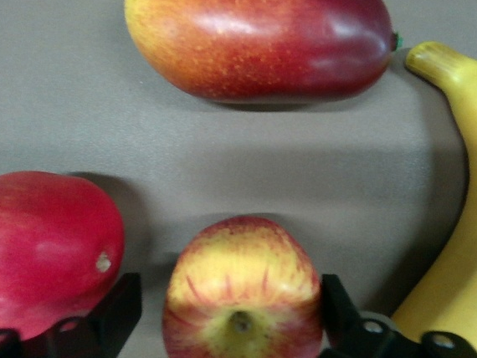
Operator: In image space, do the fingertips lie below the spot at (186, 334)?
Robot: No.
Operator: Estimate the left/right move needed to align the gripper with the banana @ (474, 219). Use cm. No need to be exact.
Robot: That's 12 cm to the right.
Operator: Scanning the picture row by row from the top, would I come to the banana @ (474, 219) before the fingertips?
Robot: Yes.
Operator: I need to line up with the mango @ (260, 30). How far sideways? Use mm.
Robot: Close to 14 mm to the right.
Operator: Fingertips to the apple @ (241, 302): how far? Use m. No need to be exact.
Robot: 0.05 m in a straight line.
